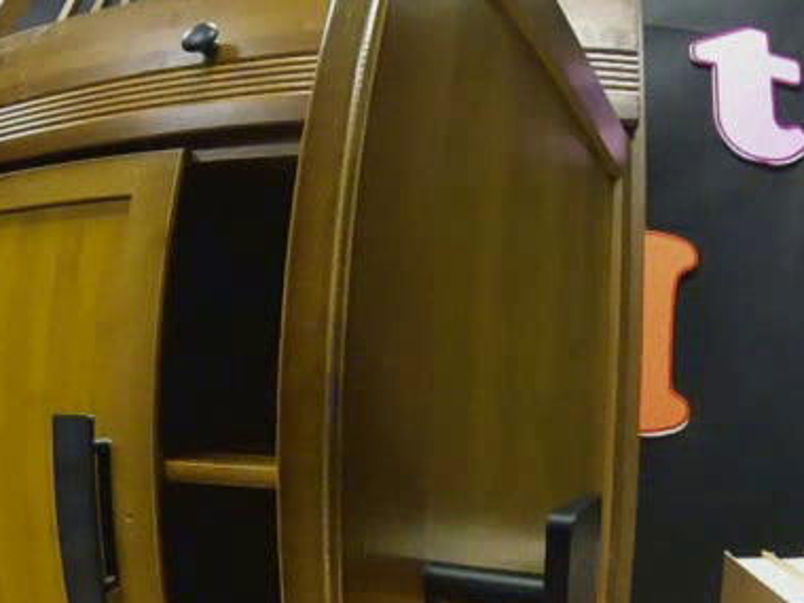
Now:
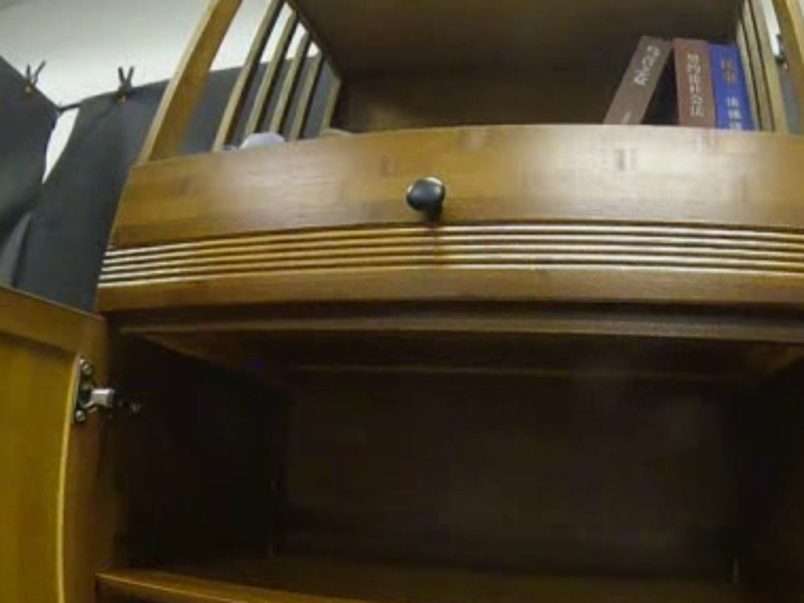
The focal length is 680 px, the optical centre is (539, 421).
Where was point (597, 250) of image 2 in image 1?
hidden
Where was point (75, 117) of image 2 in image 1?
out of view
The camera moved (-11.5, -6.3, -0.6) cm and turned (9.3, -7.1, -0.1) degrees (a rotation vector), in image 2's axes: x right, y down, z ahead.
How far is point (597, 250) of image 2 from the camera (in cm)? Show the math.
Match in image 1: hidden, so can't triangulate
Depth ≈ 44.1 cm
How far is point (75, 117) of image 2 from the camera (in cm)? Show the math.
Match in image 1: out of view, so can't triangulate
Depth ≈ 111.8 cm
